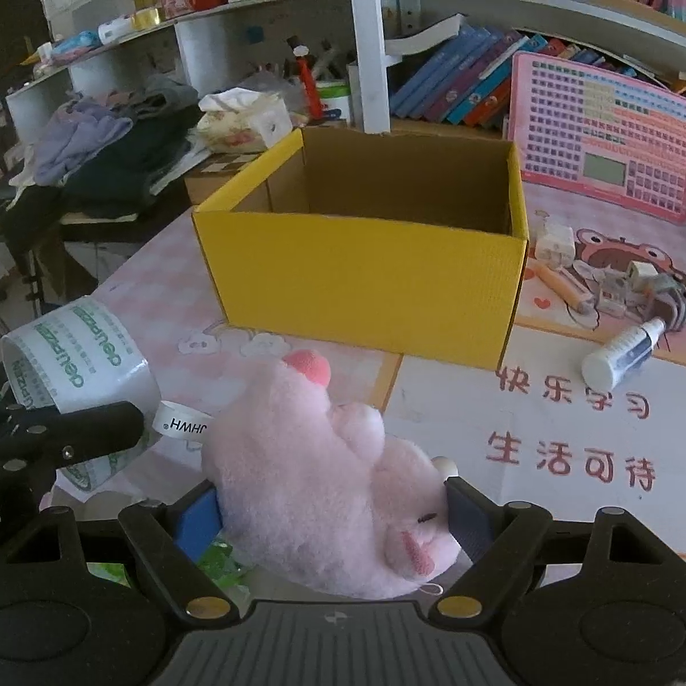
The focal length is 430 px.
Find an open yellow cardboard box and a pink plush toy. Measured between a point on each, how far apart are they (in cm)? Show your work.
Open yellow cardboard box: at (371, 269), depth ≈ 28.3 cm
Pink plush toy: at (325, 476), depth ≈ 12.1 cm
Difference across the image ≈ 10.7 cm
Depth difference = 28.3 − 12.1 = 16.2 cm
Straight-line distance = √(difference across the image² + depth difference²) = √(10.7² + 16.2²) = 19.4 cm
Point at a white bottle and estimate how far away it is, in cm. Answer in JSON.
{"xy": [623, 355], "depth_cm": 27.4}
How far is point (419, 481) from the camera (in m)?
0.126
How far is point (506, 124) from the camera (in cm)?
54.2
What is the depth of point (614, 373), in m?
0.269
